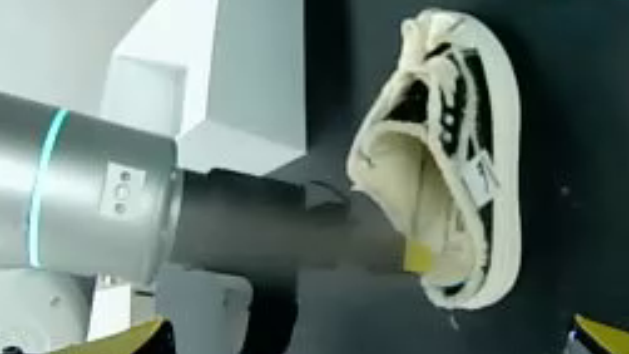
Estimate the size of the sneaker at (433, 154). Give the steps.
True span ≈ 24.4 cm
Opposite edges: (433, 11), (433, 302)
Span in the image = 302 − 11 = 291 px
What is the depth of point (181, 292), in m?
0.75
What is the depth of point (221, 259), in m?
0.30
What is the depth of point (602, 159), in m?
0.38
